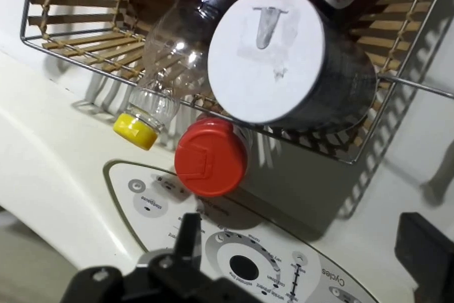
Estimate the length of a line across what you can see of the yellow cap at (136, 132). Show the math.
Physical span ≈ 3.4 cm
Edge pixels: (117, 119), (153, 143)
Span in pixels = sqrt((153 - 117)^2 + (143 - 119)^2) = 43 px
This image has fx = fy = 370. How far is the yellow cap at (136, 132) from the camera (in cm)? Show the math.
Depth = focal length * physical span / span in pixels = 370 * 3.4 / 43 = 29.3 cm
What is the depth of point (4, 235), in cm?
65.1
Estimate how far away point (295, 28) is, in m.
0.22
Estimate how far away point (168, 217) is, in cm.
37.9
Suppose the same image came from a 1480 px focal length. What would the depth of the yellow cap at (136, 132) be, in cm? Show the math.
Depth = focal length * physical span / span in pixels = 1480 * 3.4 / 43 = 117.0 cm
